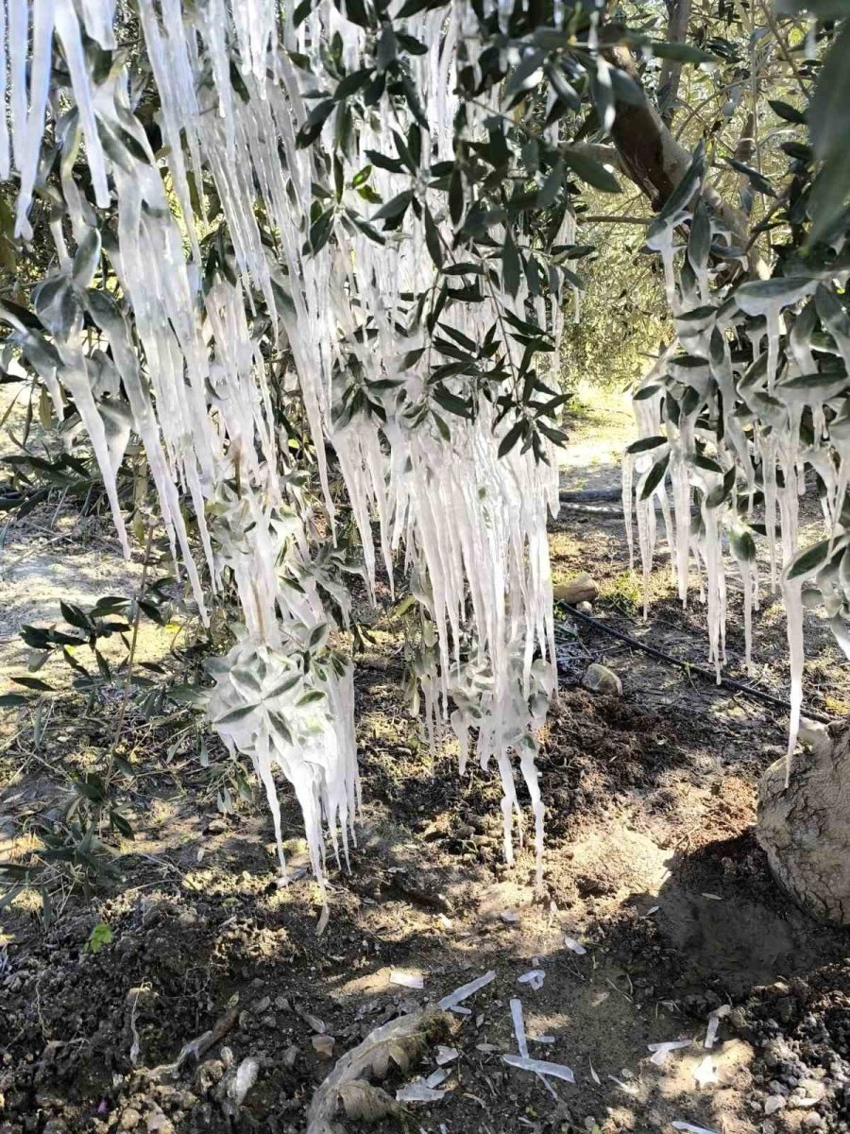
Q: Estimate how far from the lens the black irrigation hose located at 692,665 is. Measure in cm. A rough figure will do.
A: Close to 249 centimeters.
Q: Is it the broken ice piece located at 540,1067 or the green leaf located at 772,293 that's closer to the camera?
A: The closer one is the green leaf.
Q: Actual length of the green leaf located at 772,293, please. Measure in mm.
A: It comes to about 59 millimeters.
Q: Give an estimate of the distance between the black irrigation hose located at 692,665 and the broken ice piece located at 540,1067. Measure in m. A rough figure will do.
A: About 1.09 meters apart.
